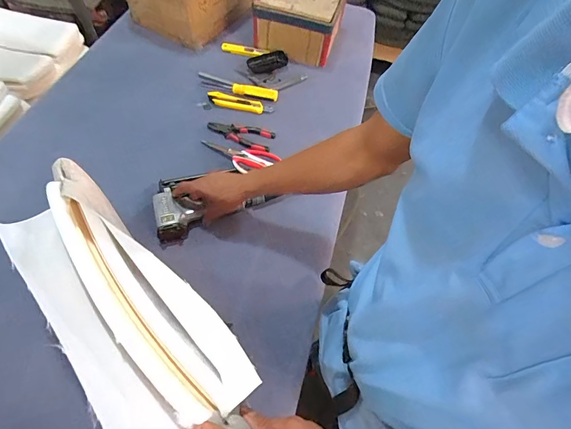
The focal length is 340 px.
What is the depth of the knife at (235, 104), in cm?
84.7
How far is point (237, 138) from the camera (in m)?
0.786
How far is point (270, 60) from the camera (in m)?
0.922
